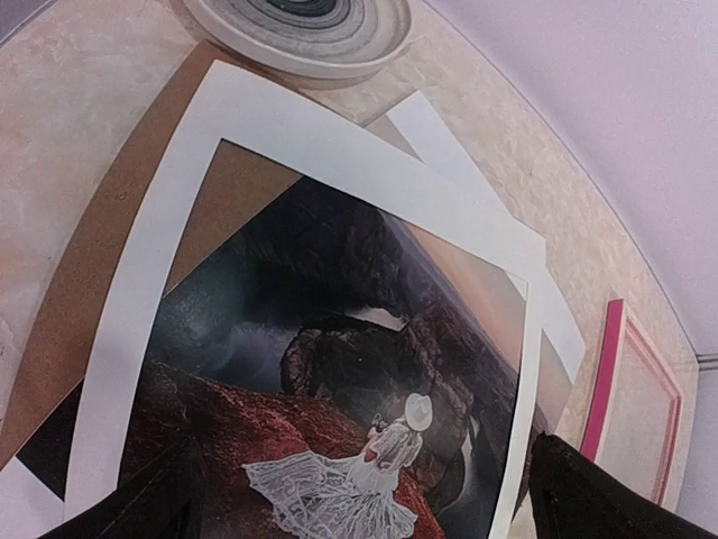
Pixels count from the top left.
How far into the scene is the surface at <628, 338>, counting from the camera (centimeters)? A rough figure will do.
40 cm
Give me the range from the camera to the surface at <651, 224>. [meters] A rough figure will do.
0.46 m
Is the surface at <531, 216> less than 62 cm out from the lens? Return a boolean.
true
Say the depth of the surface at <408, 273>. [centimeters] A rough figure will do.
25 cm
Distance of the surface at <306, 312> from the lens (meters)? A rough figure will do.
0.21 m
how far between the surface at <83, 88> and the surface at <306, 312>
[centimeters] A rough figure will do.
18 cm
